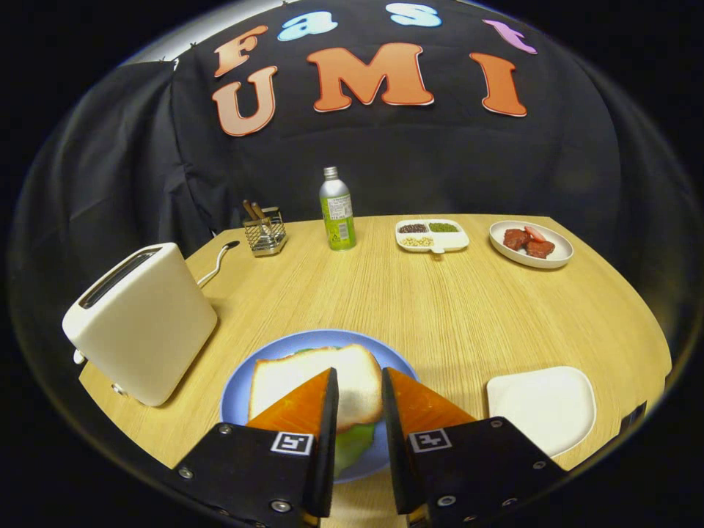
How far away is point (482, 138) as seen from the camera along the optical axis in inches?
22.24

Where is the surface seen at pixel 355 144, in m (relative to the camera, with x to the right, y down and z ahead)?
(0.008, -0.444, 0.685)

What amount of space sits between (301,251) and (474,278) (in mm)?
398

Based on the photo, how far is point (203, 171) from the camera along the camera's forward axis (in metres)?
0.86

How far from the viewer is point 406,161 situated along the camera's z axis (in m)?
0.68

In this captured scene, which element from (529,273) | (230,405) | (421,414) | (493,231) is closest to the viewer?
(421,414)

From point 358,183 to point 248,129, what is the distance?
0.51 metres

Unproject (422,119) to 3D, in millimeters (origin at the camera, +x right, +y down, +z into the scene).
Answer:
(211, -507, 583)

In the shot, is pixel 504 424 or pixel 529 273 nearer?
pixel 504 424

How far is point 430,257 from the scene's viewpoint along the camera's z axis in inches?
18.91

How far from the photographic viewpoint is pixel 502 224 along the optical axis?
52.6 centimetres

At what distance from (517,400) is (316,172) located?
33.82 inches

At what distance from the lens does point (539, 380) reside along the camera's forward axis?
17.3 cm

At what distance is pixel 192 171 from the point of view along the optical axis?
2.758 ft

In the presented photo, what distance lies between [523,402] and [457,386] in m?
0.08

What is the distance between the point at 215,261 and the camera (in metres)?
0.58

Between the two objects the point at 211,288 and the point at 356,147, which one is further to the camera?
the point at 356,147

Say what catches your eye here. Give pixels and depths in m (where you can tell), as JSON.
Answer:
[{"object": "blue plate", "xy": [238, 400], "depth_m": 0.190}, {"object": "green bottle", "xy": [336, 211], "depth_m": 0.499}, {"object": "white toaster", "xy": [141, 323]}]
